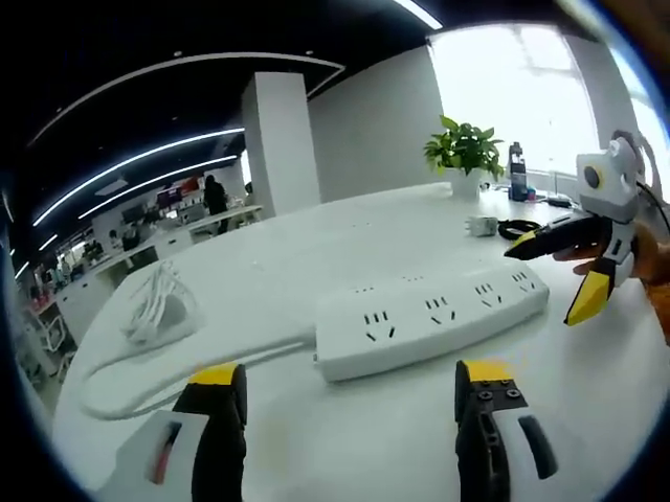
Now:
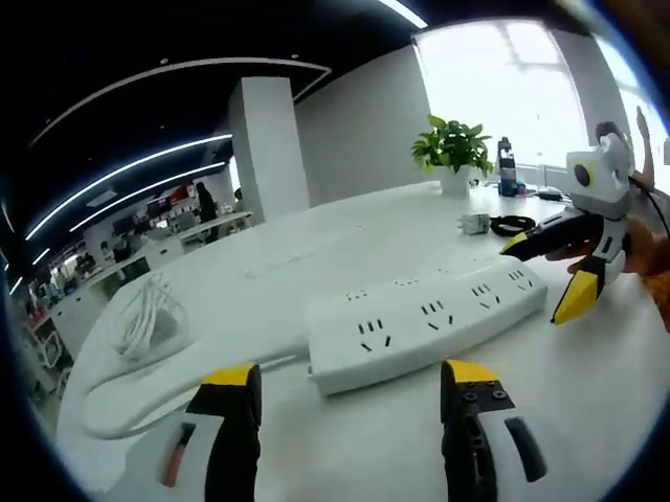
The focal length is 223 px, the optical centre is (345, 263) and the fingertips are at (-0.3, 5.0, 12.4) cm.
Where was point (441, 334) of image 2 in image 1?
[444, 328]
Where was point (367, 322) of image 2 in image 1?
[373, 314]
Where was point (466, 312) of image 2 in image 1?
[468, 309]
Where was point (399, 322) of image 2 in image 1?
[403, 315]
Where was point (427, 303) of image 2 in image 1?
[431, 299]
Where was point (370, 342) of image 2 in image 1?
[374, 332]
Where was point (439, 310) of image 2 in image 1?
[442, 305]
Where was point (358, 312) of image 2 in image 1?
[364, 304]
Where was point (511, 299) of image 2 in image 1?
[513, 299]
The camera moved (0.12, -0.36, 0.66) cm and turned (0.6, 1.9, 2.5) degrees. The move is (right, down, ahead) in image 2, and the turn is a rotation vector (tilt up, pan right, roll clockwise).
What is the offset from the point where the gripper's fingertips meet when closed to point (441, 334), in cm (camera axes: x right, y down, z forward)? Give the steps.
Same point in image 1: (444, 328)
Lens distortion: small
Without the rotation = (444, 328) rotated by (-0.6, -1.9, -2.5) degrees = (438, 325)
Disparity in y = 325 - 334 = -9 px, too small to triangulate
Depth by eye ≈ 12.5 cm
Right of the camera ≈ 6.0 cm
Down from the camera ≈ 4.4 cm
From the fingertips = (right, down, depth) - fingertips = (6.0, 4.4, 12.5) - (-0.3, 5.0, 12.4) = (6.3, -0.6, 0.1) cm
Would closing now pinch that exact spot? no
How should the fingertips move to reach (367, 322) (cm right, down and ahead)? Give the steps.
Same point in image 1: (373, 314)
Lens distortion: small
Without the rotation = (373, 314) rotated by (-0.6, -1.9, -2.5) degrees = (368, 315)
Disparity in y = 315 - 322 = -7 px, too small to triangulate
Depth by eye ≈ 14.3 cm
Right of the camera = (x - centre x) · depth / focal length = (367 - 345) · 14.3 / 223 = 1.4 cm
Down from the camera = (y - centre y) · depth / focal length = (322 - 263) · 14.3 / 223 = 3.8 cm
From the fingertips = (right, down, depth) - fingertips = (1.4, 3.8, 14.3) - (-0.3, 5.0, 12.4) = (1.7, -1.2, 1.9) cm
Would closing now pinch that exact spot? no
